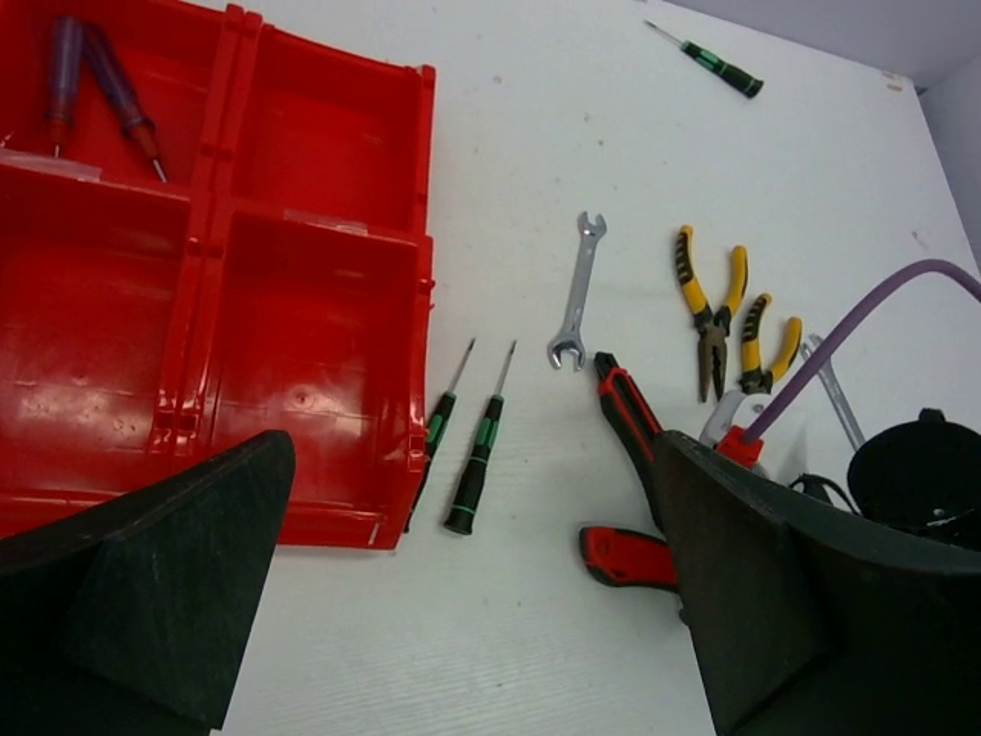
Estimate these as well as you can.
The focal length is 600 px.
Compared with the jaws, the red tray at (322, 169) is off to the left.
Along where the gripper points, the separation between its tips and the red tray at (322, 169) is thirty centimetres.
